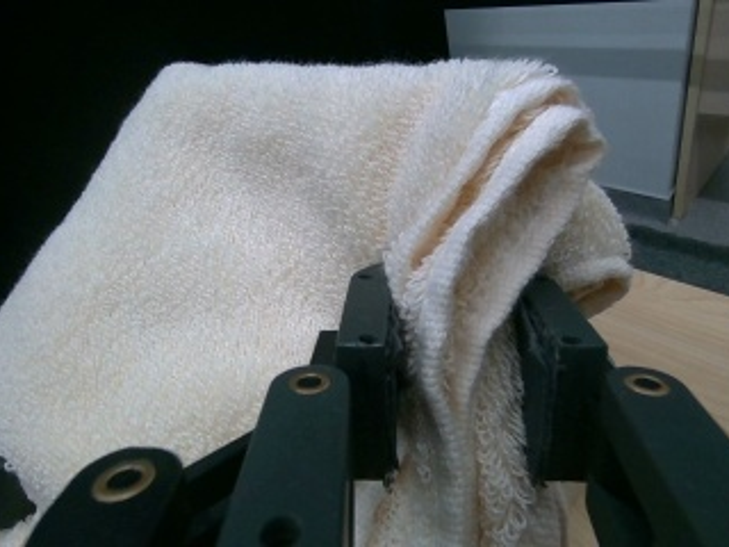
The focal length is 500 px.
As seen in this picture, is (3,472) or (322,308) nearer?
(322,308)

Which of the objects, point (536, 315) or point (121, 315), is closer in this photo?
point (536, 315)

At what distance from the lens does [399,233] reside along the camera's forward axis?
0.299 ft

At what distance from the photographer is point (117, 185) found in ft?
0.448

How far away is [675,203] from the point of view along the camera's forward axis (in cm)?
132.0

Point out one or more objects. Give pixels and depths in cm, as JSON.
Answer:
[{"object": "towel", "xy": [267, 229], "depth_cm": 11.6}]

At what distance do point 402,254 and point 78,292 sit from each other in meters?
0.087

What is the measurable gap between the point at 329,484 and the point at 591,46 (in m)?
1.431

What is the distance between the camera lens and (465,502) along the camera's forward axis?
0.082m

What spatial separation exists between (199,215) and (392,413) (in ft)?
0.237

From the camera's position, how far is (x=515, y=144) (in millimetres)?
78

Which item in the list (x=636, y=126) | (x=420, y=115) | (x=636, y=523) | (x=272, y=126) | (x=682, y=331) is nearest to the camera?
(x=636, y=523)

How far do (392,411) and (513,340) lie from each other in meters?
0.025

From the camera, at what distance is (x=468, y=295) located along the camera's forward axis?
0.083m

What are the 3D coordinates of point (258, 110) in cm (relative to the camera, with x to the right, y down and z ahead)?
(-2.4, -3.7, 11.3)

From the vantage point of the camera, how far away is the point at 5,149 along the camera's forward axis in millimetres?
771

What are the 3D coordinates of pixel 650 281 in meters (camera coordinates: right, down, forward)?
(0.265, 0.007, 0.438)

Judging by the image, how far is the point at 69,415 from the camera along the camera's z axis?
0.115m
